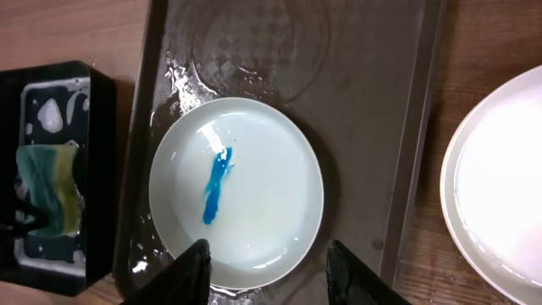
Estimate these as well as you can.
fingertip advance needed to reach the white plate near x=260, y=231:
5.7 inches
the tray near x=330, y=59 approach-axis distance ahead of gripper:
8.0 inches
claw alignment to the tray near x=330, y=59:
Right 2.3 inches; up 1.7 inches
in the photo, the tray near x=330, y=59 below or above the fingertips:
Above
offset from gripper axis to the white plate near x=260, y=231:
Left 0.4 inches; down 4.5 inches
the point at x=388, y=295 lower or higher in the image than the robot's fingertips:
Lower
